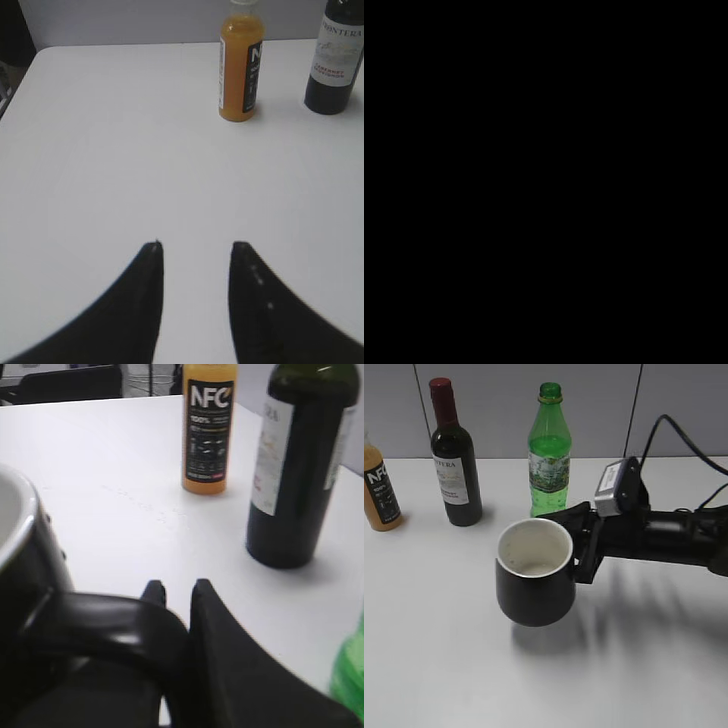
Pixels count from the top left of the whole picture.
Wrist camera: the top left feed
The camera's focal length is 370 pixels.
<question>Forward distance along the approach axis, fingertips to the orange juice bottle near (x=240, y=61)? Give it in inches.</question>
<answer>14.2 in</answer>
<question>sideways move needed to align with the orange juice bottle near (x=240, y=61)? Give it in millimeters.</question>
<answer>right 57 mm</answer>
